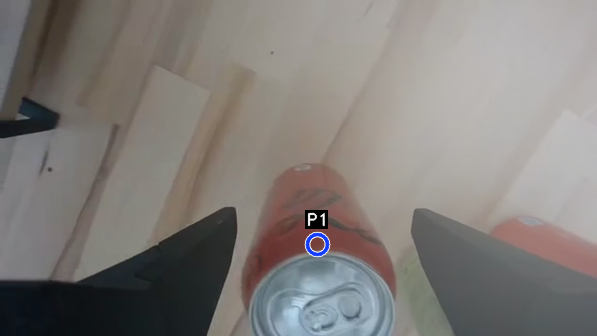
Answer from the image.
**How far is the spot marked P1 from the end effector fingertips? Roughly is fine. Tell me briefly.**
About 1 cm.

